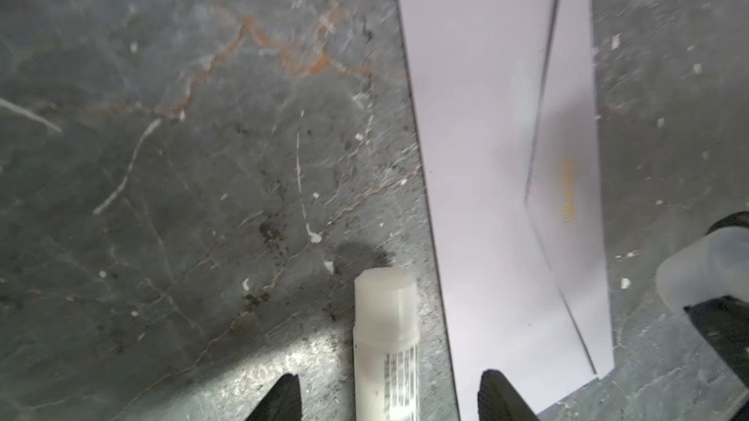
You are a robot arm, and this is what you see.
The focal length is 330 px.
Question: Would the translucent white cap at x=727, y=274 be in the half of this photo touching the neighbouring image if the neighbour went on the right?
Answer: yes

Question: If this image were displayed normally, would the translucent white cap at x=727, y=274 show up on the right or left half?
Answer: right

